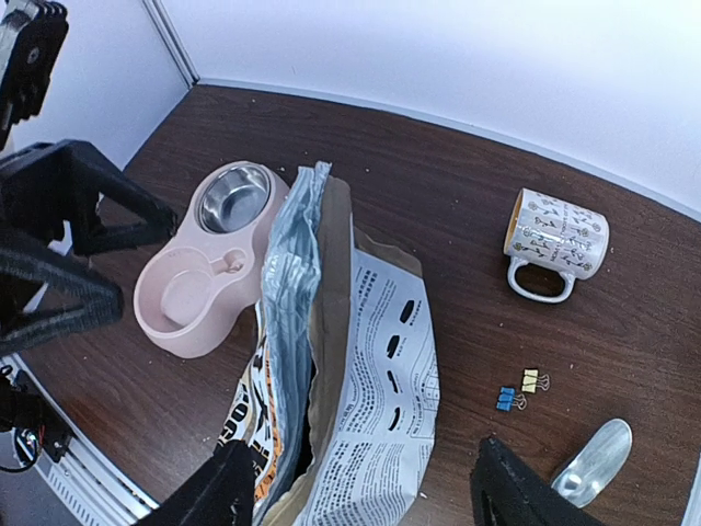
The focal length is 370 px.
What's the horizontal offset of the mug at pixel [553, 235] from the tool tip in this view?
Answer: right 22.5 cm
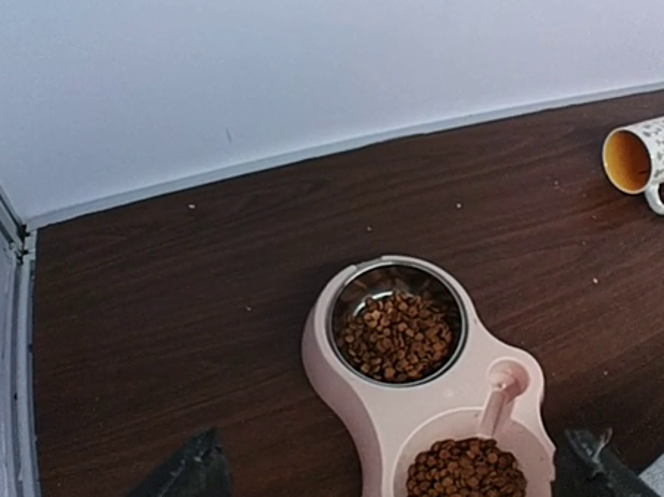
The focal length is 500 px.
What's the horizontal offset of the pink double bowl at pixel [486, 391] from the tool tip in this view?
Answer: right 7.4 cm
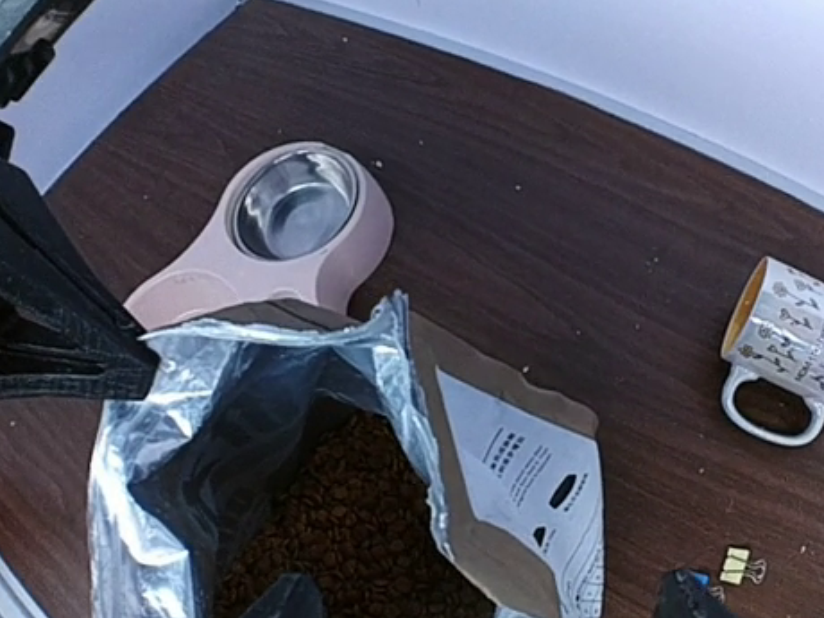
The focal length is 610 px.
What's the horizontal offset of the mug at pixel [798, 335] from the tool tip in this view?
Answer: right 22.8 cm
